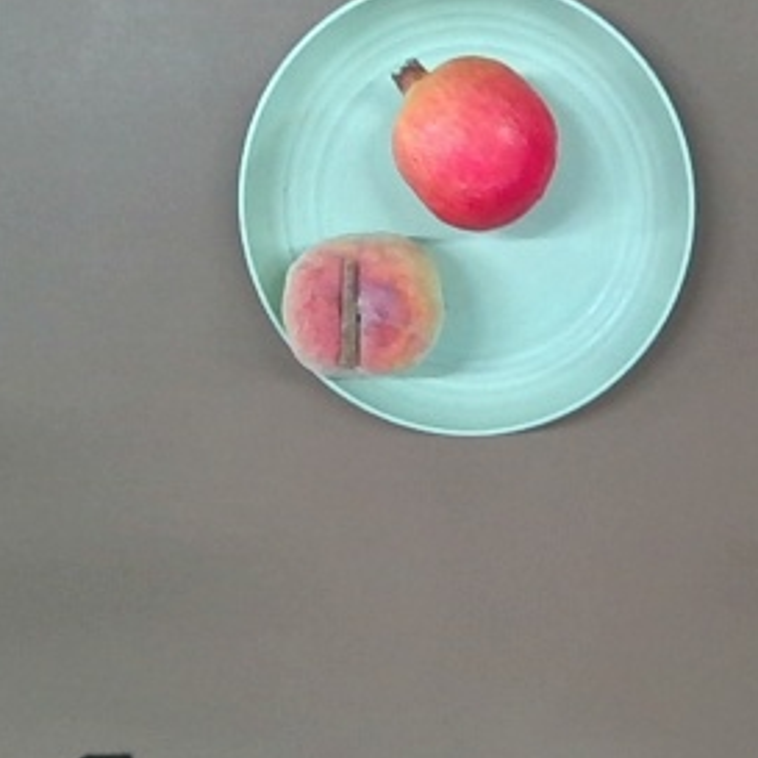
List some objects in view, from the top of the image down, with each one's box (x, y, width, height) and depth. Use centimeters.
red pomegranate: [391, 56, 167, 174]; 48.1 cm
pink peach: [283, 233, 161, 145]; 50.0 cm

